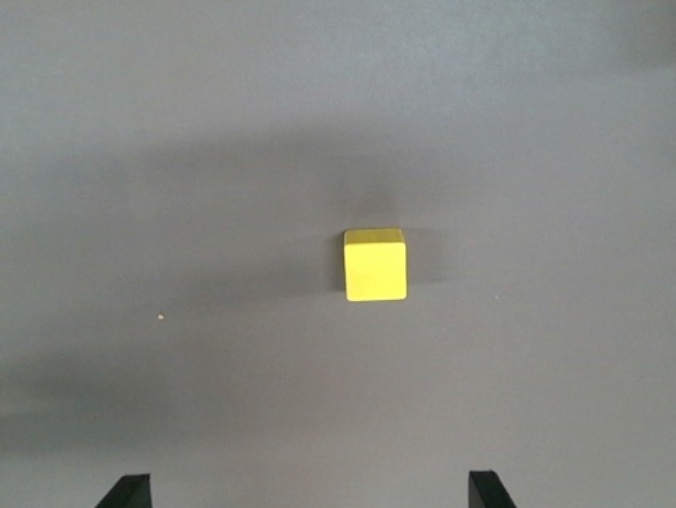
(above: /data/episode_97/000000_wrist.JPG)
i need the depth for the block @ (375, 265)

0.442 metres

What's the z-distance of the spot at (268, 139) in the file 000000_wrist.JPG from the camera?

0.462 metres

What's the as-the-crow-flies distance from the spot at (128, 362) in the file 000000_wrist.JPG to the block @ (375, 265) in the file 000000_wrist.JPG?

0.268 metres

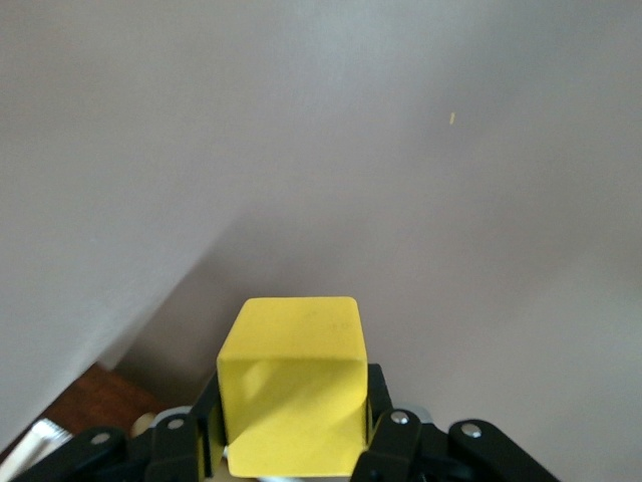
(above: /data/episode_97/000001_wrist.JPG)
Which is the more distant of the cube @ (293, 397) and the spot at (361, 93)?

the spot at (361, 93)

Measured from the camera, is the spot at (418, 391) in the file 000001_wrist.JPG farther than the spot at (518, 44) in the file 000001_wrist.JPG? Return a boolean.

true

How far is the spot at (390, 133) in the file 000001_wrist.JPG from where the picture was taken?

0.406 metres

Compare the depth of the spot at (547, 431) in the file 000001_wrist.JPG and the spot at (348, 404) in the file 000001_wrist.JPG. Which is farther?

the spot at (547, 431) in the file 000001_wrist.JPG

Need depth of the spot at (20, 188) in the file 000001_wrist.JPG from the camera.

0.405 metres

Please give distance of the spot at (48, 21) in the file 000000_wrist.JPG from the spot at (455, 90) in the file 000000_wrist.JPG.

0.331 metres

